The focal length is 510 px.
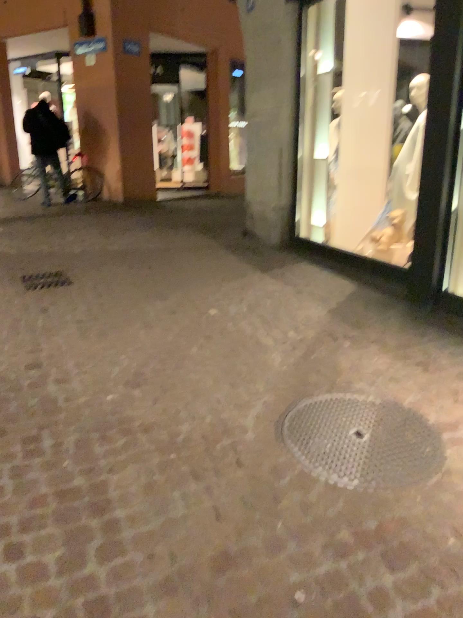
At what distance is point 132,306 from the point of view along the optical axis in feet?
12.8

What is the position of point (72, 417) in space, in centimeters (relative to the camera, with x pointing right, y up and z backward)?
(-75, -55, -244)

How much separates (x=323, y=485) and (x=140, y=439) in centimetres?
83

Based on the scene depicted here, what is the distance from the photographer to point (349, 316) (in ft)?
12.2

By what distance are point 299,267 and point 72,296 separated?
2125mm

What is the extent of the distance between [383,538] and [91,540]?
3.28 feet

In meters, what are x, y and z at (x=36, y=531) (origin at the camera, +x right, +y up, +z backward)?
(-0.67, -0.79, -1.77)

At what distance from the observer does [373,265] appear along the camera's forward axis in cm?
423

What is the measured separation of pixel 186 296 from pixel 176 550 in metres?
2.55

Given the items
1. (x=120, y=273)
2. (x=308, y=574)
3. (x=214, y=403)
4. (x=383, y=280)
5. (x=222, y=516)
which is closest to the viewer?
(x=308, y=574)

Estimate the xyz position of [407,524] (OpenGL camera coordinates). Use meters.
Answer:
(0.63, -0.79, -1.84)

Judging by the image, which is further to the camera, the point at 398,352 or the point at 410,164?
the point at 410,164

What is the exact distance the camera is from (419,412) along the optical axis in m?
2.53

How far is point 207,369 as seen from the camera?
2939 mm

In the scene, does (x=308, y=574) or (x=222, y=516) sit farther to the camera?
(x=222, y=516)

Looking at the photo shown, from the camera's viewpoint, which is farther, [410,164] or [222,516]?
[410,164]

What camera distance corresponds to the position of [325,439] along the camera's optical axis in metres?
2.32

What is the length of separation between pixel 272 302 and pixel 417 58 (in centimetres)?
196

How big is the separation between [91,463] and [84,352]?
110 centimetres

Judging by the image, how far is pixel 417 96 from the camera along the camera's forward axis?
3.44 metres

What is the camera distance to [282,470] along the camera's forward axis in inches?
83.0

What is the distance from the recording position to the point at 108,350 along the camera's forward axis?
3162 millimetres

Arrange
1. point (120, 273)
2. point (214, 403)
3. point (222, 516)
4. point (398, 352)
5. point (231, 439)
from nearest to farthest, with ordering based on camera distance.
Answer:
point (222, 516) < point (231, 439) < point (214, 403) < point (398, 352) < point (120, 273)
